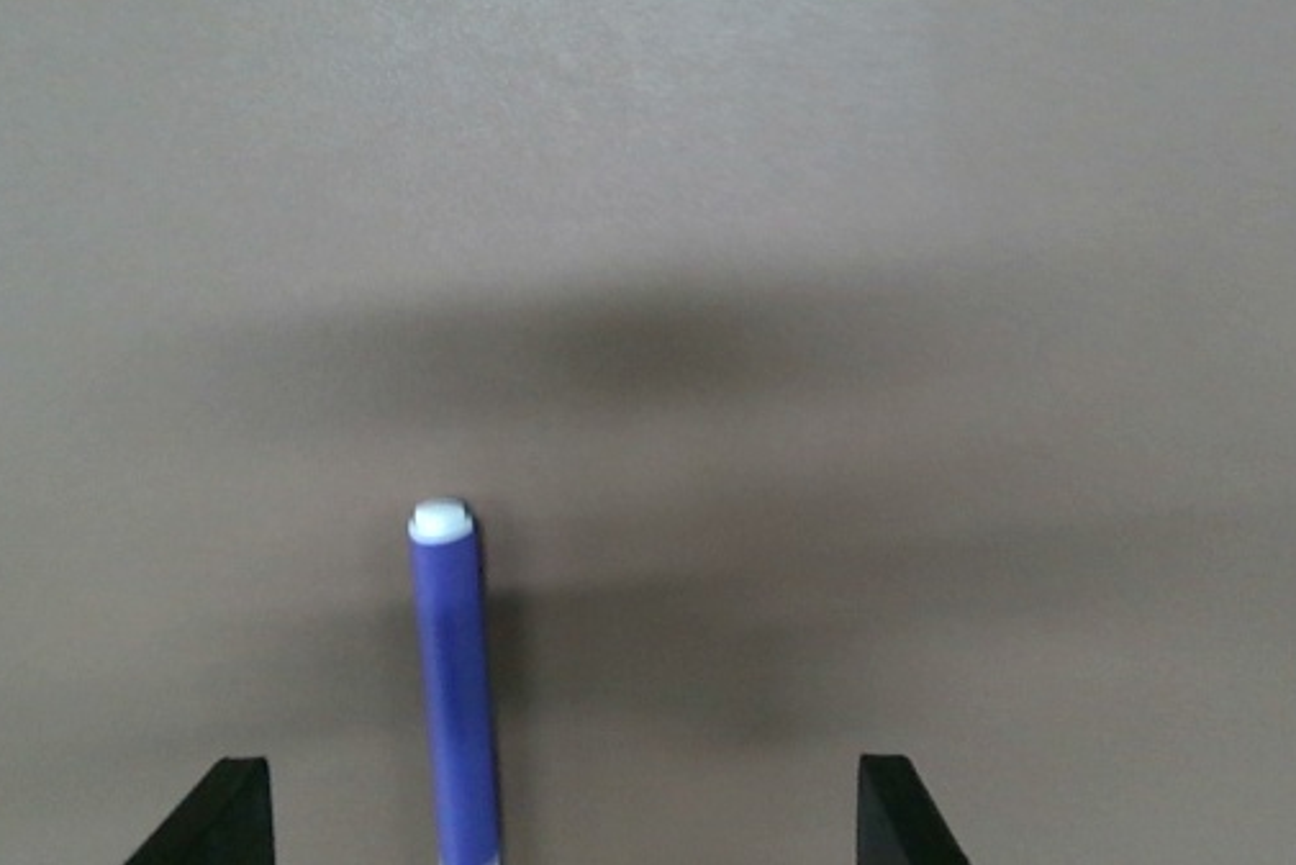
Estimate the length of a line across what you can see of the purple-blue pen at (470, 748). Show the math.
Physical size: about 1.7 cm
Edge pixels: (429, 752), (495, 746)
Size in the image = sqrt((495 - 429)^2 + (752 - 746)^2) = 66 px
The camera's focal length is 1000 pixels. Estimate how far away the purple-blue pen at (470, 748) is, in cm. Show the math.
Distance = focal length * physical size / size in the image = 1000 * 1.7 / 66 = 25.8 cm
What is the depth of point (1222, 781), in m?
0.25
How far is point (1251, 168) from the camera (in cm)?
21.9
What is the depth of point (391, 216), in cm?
22.3
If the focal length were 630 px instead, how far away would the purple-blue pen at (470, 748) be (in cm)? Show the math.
Distance = focal length * physical size / size in the image = 630 * 1.7 / 66 = 16.2 cm
